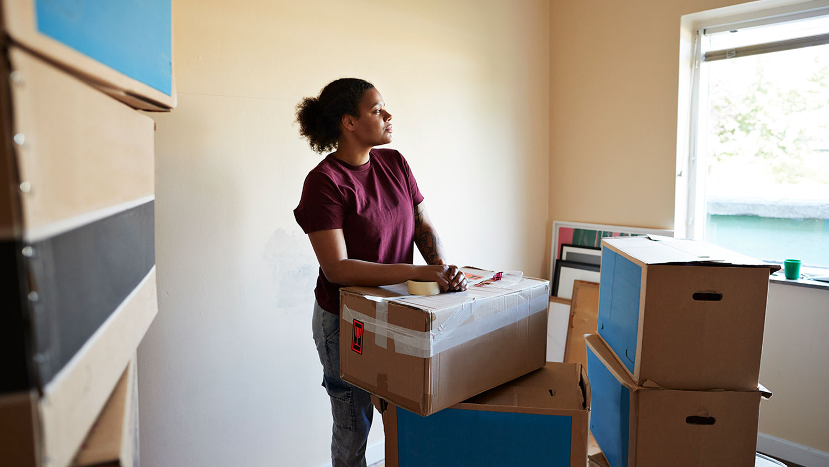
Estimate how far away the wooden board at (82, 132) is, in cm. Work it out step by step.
Opposite edges: (29, 54), (29, 239)
Actual size ≈ 19.3 cm
Size in the image = 239 - 54 = 185 px
Focal length ≈ 520 px
Depth = focal length · actual size / size in the image = 520 · 19.3 / 185 = 54.2 cm
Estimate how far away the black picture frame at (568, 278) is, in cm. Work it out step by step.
Opposite edges: (552, 279), (599, 279)
Actual size ≈ 28.6 cm
Size in the image = 599 - 552 = 47 px
Depth = focal length · actual size / size in the image = 520 · 28.6 / 47 = 316.4 cm
